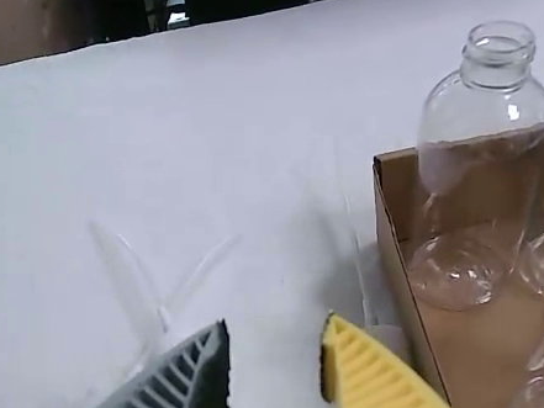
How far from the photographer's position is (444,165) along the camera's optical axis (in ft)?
0.614

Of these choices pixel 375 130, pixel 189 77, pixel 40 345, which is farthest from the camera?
pixel 189 77

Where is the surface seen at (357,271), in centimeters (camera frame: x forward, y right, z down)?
(25.3, 3.9, 3.1)

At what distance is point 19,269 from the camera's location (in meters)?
0.286

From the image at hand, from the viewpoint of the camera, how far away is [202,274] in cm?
26.5

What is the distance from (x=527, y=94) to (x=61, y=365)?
0.212 meters

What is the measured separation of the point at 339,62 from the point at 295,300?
185mm

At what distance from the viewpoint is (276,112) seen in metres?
0.343

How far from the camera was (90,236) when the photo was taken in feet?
0.968

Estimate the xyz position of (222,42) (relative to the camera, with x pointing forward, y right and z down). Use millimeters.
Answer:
(408, -36, -116)

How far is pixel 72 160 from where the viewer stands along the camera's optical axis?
13.47 inches

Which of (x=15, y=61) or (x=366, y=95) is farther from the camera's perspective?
(x=15, y=61)

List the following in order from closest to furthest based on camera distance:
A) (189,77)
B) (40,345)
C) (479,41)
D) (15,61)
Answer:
(479,41)
(40,345)
(189,77)
(15,61)

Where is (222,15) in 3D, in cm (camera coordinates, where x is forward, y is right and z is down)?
(60.7, -5.3, -20.1)

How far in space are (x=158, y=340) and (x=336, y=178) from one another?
0.125 meters

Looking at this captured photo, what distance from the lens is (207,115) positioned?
0.353m

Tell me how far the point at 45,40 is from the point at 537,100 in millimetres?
1026

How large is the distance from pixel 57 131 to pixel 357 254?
22.1 centimetres

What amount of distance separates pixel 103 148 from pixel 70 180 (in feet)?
0.098

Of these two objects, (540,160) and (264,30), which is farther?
(264,30)

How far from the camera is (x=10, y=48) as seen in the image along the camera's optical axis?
930mm

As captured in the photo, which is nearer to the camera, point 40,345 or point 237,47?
point 40,345

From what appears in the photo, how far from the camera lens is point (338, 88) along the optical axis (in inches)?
13.80
